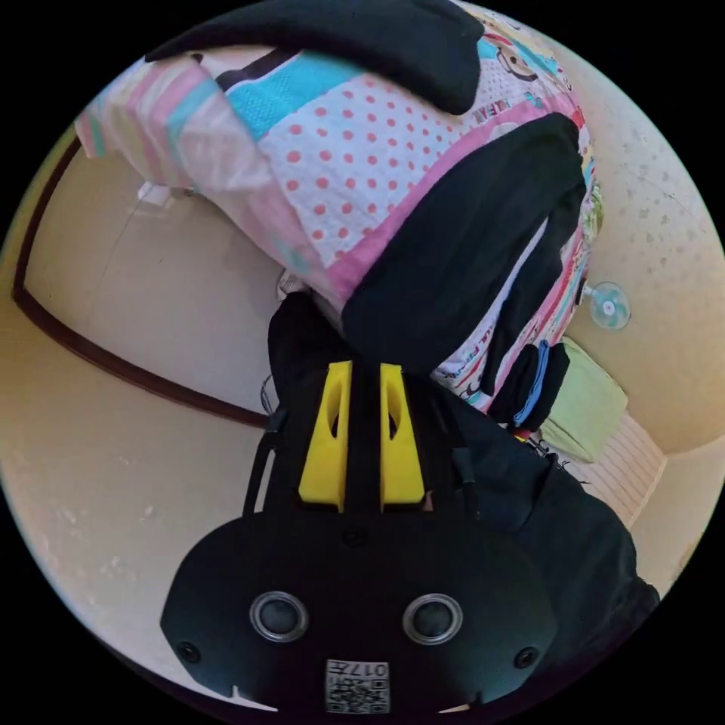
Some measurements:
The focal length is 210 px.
[request] nearer the camera? point 543,382 or point 538,445
A) point 538,445
B) point 543,382
[reply] B) point 543,382
[request] How far is point 519,388 from me, looking through this camera?
A) 1412 millimeters
B) 679 millimeters
C) 2939 millimeters
[reply] B) 679 millimeters
[request] Please report the distance between the lens and point 410,259.
A) 385 millimeters
B) 225 millimeters
C) 131 millimeters
[reply] B) 225 millimeters
[request] Point 437,210 is less than 100 millimeters from camera, true?
A) Yes
B) No
[reply] B) No
